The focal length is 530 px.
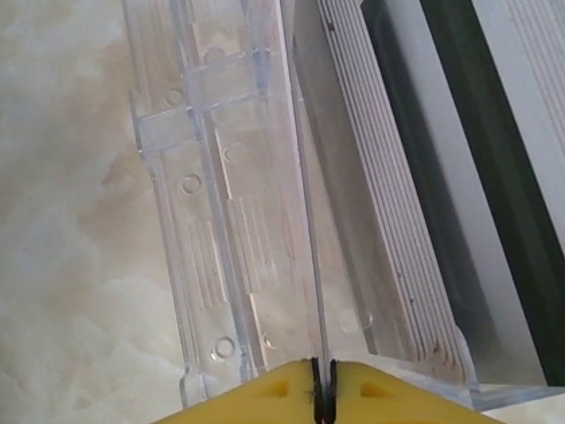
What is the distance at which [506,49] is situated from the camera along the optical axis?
81 mm

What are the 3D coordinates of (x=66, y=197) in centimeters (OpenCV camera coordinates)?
(-8.4, -0.6, 21.4)

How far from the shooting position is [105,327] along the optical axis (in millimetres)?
201

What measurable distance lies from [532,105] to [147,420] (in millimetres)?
169

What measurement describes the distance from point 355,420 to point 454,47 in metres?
0.065

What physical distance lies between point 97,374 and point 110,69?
4.72 inches

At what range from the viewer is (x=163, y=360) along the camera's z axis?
19.6 cm

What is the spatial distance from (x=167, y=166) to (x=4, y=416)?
0.354ft

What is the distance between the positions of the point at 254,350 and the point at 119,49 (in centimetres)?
13.4

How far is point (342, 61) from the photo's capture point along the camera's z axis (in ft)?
0.344

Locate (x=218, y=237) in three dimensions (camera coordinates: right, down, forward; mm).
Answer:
(-23, 9, 201)

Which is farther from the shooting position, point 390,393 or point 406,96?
point 406,96

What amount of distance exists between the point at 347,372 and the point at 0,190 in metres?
0.185

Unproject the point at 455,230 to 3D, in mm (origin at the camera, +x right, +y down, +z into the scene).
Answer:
(35, 4, 106)

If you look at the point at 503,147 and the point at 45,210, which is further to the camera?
the point at 45,210

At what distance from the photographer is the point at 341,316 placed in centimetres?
18.8

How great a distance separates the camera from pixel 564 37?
7.7 centimetres

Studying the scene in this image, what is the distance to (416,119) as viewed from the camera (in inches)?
4.41

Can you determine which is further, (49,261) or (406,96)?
(49,261)

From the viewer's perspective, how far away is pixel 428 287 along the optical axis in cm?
9.4

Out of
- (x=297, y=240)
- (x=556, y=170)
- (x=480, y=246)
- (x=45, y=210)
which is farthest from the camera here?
(x=45, y=210)

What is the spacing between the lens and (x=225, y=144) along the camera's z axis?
0.679 feet

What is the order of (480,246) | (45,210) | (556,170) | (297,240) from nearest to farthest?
(556,170)
(480,246)
(297,240)
(45,210)
